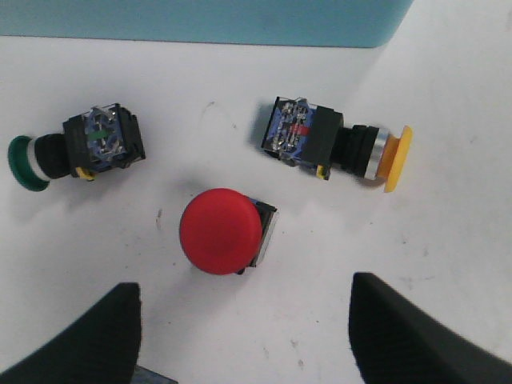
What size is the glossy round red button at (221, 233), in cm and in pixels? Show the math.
True size: about 4.0 cm
Edges: (221, 189), (221, 274)
Size in pixels = 274 - 189 = 85 px
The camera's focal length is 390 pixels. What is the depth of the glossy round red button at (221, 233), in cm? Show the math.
Distance from the camera = focal length * true size / size in pixels = 390 * 4.0 / 85 = 18.4 cm
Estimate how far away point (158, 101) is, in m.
0.28
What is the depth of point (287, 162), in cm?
25.0
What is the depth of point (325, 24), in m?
0.22
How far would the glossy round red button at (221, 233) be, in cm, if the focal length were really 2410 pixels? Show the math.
Distance from the camera = focal length * true size / size in pixels = 2410 * 4.0 / 85 = 113.4 cm
